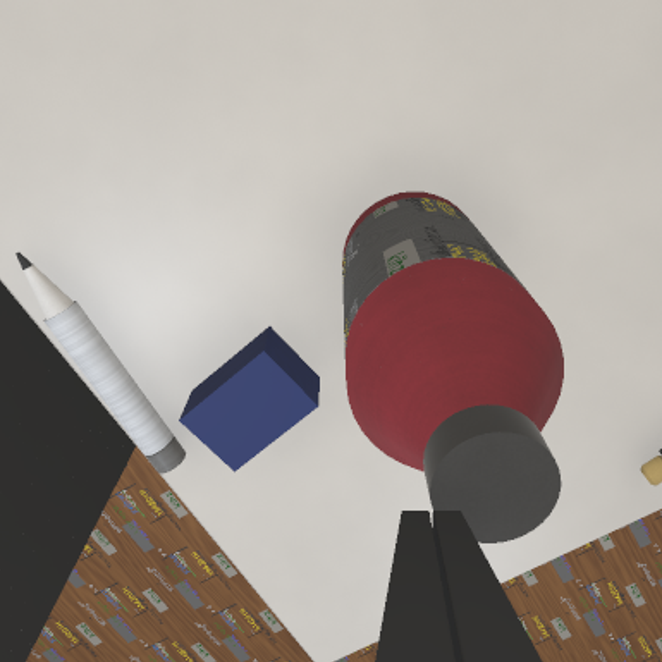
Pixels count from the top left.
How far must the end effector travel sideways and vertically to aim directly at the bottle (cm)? Right: 0.8cm, up: 2.6cm.
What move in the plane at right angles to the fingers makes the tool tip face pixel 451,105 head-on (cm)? Right: 2.3cm, up: 8.5cm.
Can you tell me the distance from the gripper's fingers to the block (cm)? 18.2cm.
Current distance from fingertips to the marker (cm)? 22.7cm.
